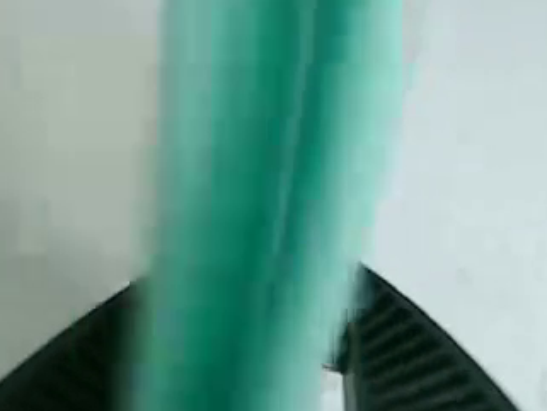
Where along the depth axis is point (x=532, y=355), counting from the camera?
Around 30.8 cm.
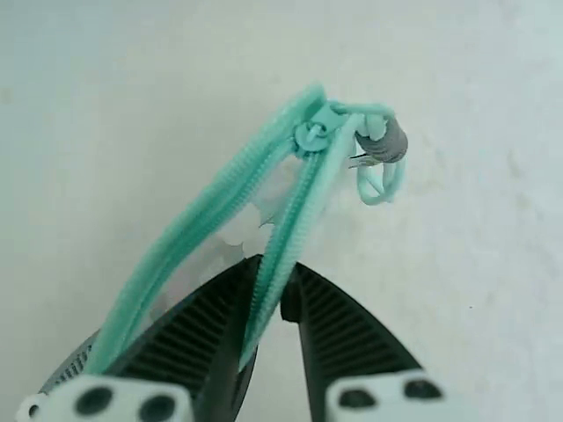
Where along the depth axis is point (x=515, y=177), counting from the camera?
Around 28.2 cm.
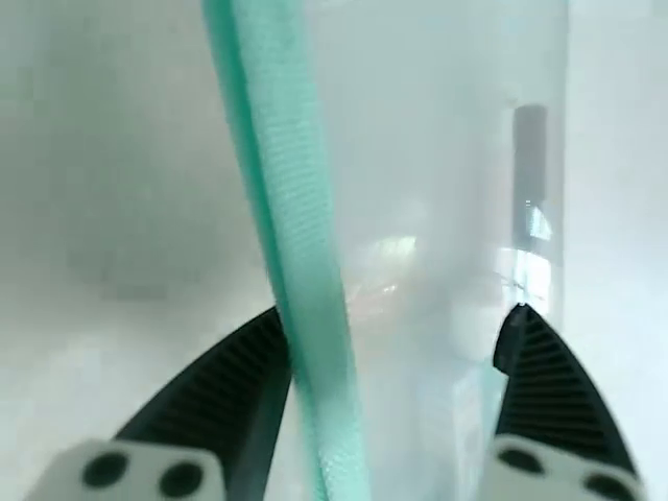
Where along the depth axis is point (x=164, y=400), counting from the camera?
Around 9.1 cm.
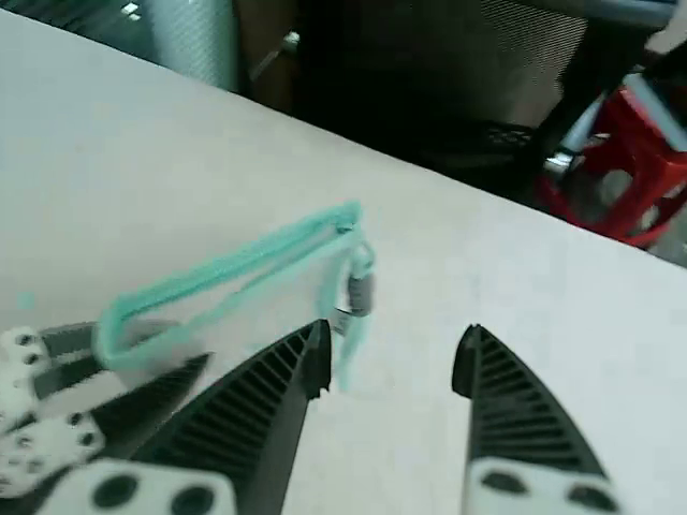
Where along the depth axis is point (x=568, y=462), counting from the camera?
Around 8.1 cm.
